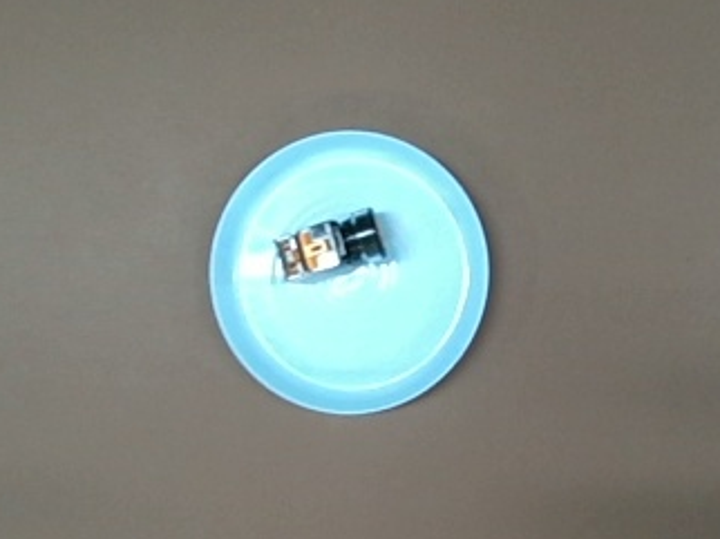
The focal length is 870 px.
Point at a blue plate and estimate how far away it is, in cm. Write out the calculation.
Position in the image: (361, 341)
Edge pixels: (349, 133), (349, 412)
Span in the image = 412 - 133 = 279 px
Physical span ≈ 18.4 cm
Distance = focal length * physical span / span in the image = 870 * 18.4 / 279 = 57.4 cm
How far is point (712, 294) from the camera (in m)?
0.56
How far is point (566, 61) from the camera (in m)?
0.56
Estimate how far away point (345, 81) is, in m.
0.58
